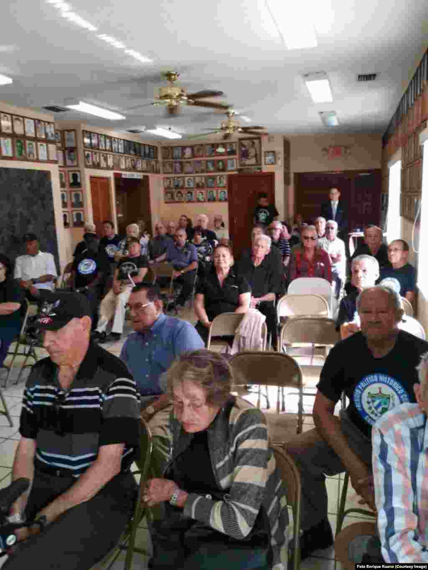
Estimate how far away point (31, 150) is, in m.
6.99
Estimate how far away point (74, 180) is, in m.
8.30
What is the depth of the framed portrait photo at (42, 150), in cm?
726.6
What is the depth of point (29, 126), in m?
6.97
